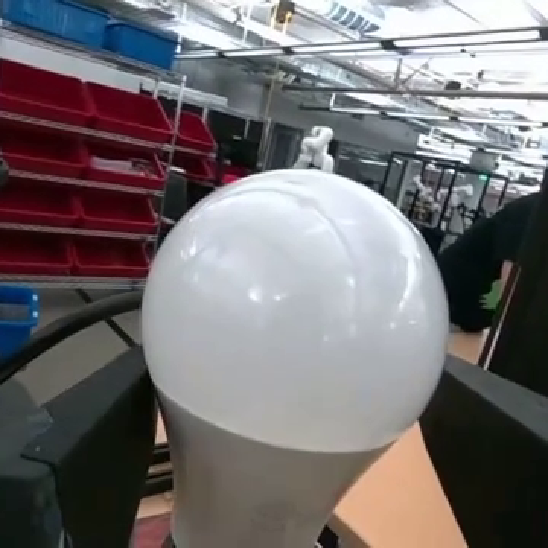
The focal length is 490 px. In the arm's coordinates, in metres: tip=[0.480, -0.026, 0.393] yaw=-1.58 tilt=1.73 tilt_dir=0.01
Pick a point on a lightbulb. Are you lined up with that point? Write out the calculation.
Lightbulb: at (294, 326)
Where the gripper would land if it went straight down: (287, 360)
Offset right in the image ≈ -0.004 m
Offset up in the image ≈ -0.024 m, ignoring height (the point only appears above the landing spot because of the viewpoint)
Image right, in the arm's axes = (cos(yaw), sin(yaw)) = (cos(-1.58), sin(-1.58)) = (-0.009, -1.000)
Image up, in the arm's axes = (-sin(yaw), cos(yaw)) = (1.000, -0.009)
Move = offset right × image right + offset up × image up = -0.004 × (-0.009, -1.000) + (-0.024) × (1.000, -0.009) = (-0.024, 0.004) m
Target = tip + move = (0.480, -0.026) + (-0.024, 0.004) = (0.456, -0.022) m
Length of the move = √((-0.024)² + 0.004²) = 0.024 m
Lined up (within 0.02 m)? 0.024 ≥ 0.02, so no
